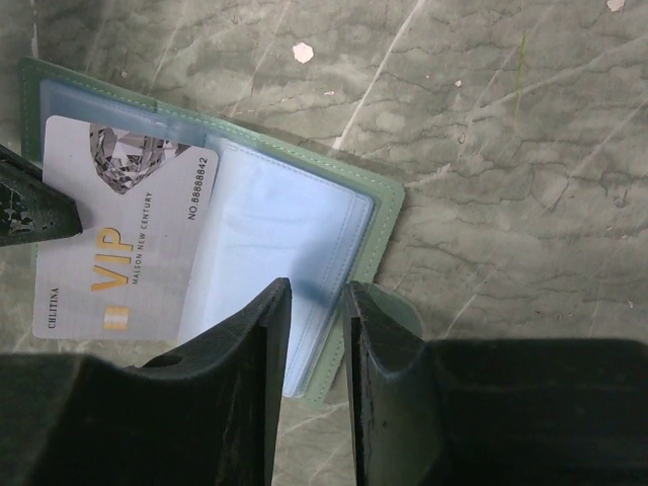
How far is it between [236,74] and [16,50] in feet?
0.334

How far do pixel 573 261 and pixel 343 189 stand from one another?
8.6 cm

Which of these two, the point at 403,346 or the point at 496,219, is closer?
the point at 403,346

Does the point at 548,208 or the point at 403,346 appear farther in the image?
the point at 548,208

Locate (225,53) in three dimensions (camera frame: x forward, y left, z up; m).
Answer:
(0.148, 0.040, 0.070)

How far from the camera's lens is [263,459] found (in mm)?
97

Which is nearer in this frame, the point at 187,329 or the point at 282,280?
the point at 282,280

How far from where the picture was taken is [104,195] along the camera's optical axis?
139 millimetres

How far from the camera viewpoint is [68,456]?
0.104 feet

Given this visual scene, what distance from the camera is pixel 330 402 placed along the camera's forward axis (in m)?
0.182

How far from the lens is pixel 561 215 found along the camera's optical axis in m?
0.137

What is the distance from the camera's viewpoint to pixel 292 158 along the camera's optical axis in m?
0.149

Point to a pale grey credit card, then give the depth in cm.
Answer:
[122, 243], 14.8 cm

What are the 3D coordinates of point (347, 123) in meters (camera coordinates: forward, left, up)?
(0.145, -0.006, 0.043)

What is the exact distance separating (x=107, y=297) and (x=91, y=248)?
0.022 meters

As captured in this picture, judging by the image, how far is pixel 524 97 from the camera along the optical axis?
0.129 meters

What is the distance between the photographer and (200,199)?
0.504 ft

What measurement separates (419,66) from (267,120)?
0.058 meters
